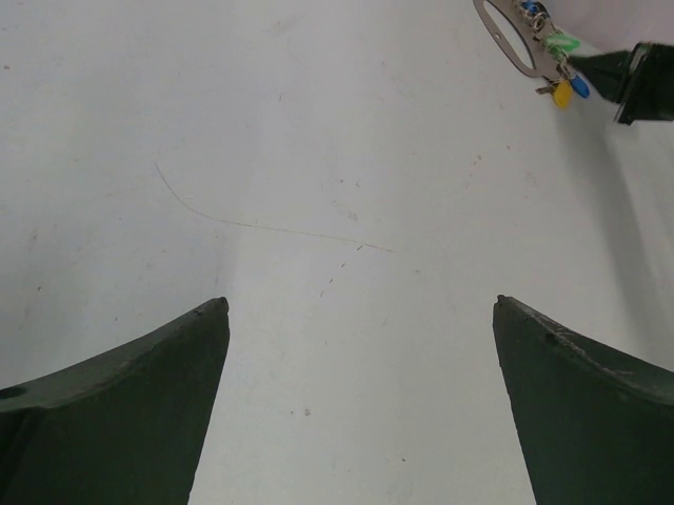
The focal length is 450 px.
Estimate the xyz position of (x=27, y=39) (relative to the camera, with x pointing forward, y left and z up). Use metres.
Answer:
(0.274, 0.180, 0.124)

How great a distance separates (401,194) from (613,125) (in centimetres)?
36.9

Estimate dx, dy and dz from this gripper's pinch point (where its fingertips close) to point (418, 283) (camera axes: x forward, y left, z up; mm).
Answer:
(174, -51, -3)

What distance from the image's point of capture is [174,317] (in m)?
0.248

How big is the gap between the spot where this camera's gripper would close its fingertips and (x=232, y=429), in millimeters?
131

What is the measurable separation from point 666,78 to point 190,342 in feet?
1.678

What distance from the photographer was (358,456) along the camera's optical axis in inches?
10.19

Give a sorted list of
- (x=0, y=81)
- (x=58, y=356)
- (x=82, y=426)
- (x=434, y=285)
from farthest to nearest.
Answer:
(x=434, y=285), (x=0, y=81), (x=58, y=356), (x=82, y=426)

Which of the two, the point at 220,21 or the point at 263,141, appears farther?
the point at 220,21

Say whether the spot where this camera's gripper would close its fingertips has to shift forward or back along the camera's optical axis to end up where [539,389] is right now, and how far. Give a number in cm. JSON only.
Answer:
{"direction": "back", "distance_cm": 4.2}

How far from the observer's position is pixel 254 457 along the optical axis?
237 mm

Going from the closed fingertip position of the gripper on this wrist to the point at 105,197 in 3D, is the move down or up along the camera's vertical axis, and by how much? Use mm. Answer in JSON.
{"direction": "up", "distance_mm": 50}

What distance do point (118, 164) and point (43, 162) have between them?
0.117ft

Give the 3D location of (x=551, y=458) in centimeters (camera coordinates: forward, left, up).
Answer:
(10.2, -5.0, -4.8)

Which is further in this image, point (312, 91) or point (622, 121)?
point (622, 121)

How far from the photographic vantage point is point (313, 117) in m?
0.341

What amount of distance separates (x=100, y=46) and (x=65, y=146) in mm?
77

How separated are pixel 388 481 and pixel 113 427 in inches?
8.49

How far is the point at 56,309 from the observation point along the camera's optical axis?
0.227 meters

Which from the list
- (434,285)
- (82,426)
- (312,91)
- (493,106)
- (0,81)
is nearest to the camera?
(82,426)

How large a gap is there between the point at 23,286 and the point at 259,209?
0.129 m

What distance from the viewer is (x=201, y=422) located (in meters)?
0.127

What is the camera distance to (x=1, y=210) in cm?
23.4

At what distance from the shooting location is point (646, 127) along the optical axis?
0.576m

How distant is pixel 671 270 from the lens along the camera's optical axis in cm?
47.2

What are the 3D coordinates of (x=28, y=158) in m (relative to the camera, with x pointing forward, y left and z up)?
(0.249, 0.163, 0.050)

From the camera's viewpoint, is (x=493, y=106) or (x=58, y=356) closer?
(x=58, y=356)
